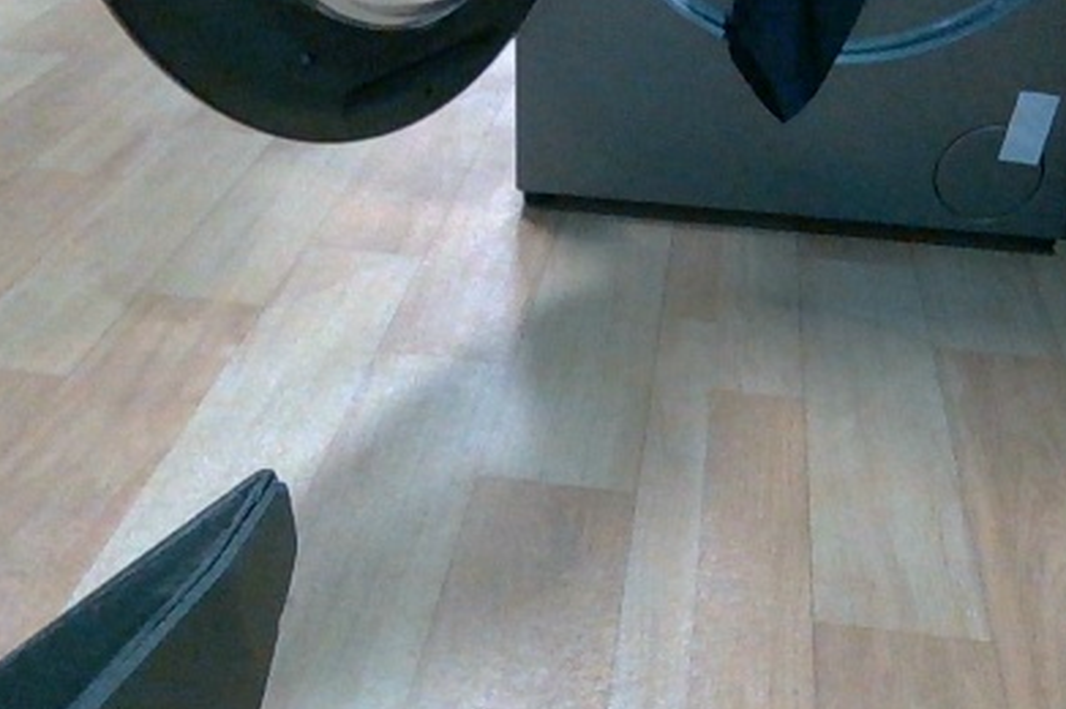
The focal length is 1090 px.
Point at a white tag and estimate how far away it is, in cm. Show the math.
Position in the image: (1034, 121)
Endpoints: (1019, 161), (1042, 94)
Span in the image = √((1042 - 1019)² + (161 - 94)²) = 71 px
Actual span ≈ 7.2 cm
Distance from the camera = focal length × actual span / span in the image = 1090 × 7.2 / 71 = 110.5 cm
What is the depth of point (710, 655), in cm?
73.3
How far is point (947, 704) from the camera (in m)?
0.709
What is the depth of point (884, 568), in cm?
81.0
